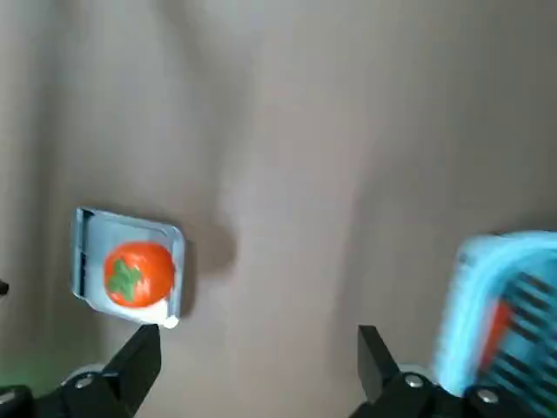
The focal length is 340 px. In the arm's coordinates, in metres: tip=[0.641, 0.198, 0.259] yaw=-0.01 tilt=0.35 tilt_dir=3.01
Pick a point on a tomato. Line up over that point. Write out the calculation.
Tomato: at (140, 270)
Going straight down, the gripper lands at: (348, 241)
Offset right in the image ≈ -0.217 m
Offset up in the image ≈ -0.029 m
Image right, in the arm's axes = (cos(yaw), sin(yaw)) = (cos(-0.01), sin(-0.01)) = (1.000, -0.010)
Image up, in the arm's axes = (-sin(yaw), cos(yaw)) = (0.010, 1.000)
Move = offset right × image right + offset up × image up = -0.217 × (1.000, -0.010) + (-0.029) × (0.010, 1.000) = (-0.217, -0.027) m
New position = tip + move = (0.641, 0.198) + (-0.217, -0.027) = (0.424, 0.171) m
Distance to move = √((-0.217)² + (-0.027)²) = 0.219 m
Lined up already (within 0.02 m)? 0.219 ≥ 0.02, so no
